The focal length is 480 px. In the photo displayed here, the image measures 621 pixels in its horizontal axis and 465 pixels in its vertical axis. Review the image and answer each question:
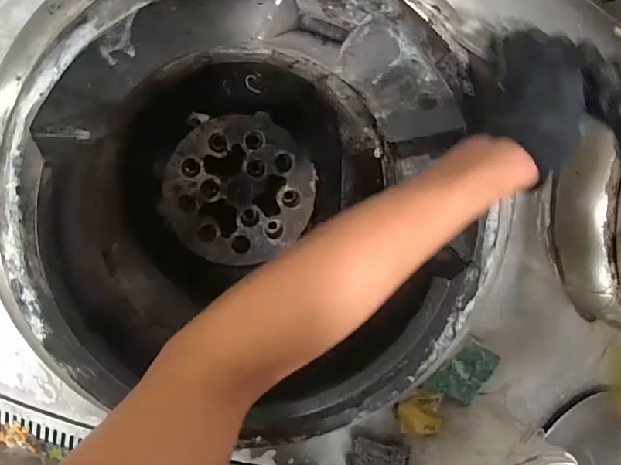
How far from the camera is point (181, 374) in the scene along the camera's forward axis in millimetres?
229

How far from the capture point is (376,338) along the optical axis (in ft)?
1.370

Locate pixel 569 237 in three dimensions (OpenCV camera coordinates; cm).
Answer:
(33.4, 0.8, 54.9)

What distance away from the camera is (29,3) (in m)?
0.413

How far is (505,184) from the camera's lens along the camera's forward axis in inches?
11.17

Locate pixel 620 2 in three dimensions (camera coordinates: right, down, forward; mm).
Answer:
(446, -319, 507)

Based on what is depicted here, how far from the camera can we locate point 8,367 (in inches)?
19.29

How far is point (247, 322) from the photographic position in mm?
244

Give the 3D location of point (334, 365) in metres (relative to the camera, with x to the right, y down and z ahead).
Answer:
(0.022, 0.122, 0.427)

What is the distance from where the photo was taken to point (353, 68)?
424 millimetres

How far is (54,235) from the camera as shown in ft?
1.130

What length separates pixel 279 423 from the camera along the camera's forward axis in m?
0.435
